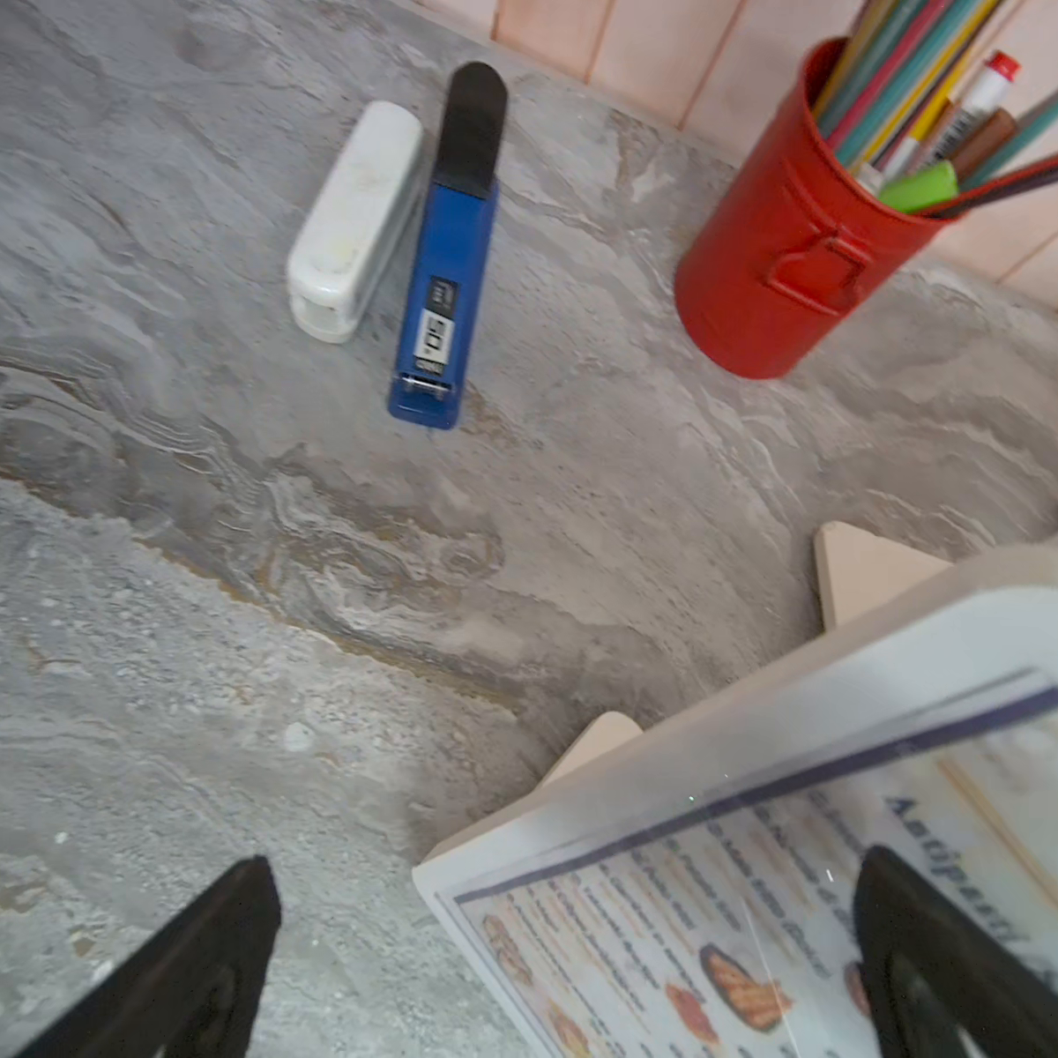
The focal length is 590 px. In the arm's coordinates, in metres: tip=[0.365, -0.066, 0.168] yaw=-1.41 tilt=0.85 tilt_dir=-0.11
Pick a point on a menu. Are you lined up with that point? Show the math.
Menu: at (674, 942)
Spot straight below the gripper: (477, 827)
Gap right in the image ≈ 0.040 m
Gap up in the image ≈ -0.021 m
Image right, in the arm's axes = (cos(yaw), sin(yaw)) = (cos(-1.41), sin(-1.41)) = (0.160, -0.987)
Image up, in the arm's axes = (-sin(yaw), cos(yaw)) = (0.987, 0.160)
Move = gap right × image right + gap up × image up = 0.040 × (0.160, -0.987) + (-0.021) × (0.987, 0.160) = (-0.014, -0.043) m
Goal = tip + move = (0.365, -0.066) + (-0.014, -0.043) = (0.351, -0.109) m
Distance to move = √((-0.014)² + (-0.043)²) = 0.045 m
Lined up (within 0.02 m)? 0.045 ≥ 0.02, so no
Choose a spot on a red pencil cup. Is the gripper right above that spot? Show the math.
Red pencil cup: at (803, 244)
Spot straight below the gripper: (477, 827)
Gap right in the image ≈ 0.130 m
Gap up in the image ≈ 0.217 m
Image right, in the arm's axes = (cos(yaw), sin(yaw)) = (cos(-1.41), sin(-1.41)) = (0.160, -0.987)
Image up, in the arm's axes = (-sin(yaw), cos(yaw)) = (0.987, 0.160)
Move = gap right × image right + gap up × image up = 0.130 × (0.160, -0.987) + 0.217 × (0.987, 0.160) = (0.235, -0.094) m
Goal = tip + move = (0.365, -0.066) + (0.235, -0.094) = (0.600, -0.160) m
Distance to move = √(0.235² + (-0.094)²) = 0.253 m
Lined up (within 0.02 m)? 0.253 ≥ 0.02, so no
